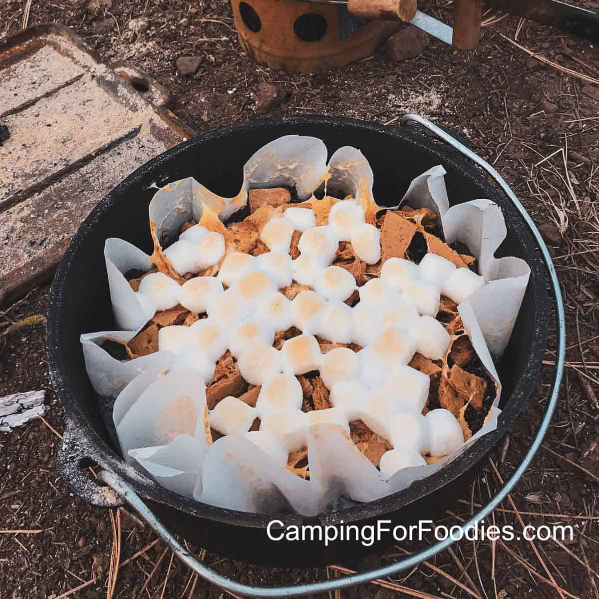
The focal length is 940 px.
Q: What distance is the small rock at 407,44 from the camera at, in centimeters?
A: 95.1 centimeters
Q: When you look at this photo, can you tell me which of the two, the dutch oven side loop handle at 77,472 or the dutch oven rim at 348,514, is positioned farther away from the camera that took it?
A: the dutch oven side loop handle
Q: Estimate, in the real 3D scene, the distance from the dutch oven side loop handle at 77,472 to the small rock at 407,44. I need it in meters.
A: 0.584 meters
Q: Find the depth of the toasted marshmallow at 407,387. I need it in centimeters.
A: 55.4 centimeters
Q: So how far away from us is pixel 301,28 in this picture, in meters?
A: 0.913 meters
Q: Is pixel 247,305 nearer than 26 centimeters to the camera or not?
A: no
